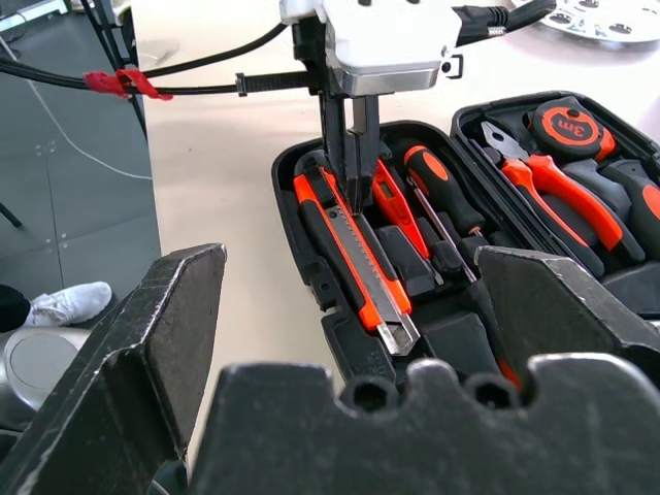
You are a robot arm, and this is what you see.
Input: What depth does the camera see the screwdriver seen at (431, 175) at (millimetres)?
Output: Around 292 millimetres.
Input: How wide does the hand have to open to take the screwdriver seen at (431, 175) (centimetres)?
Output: About 2.3 centimetres, judging by the image.
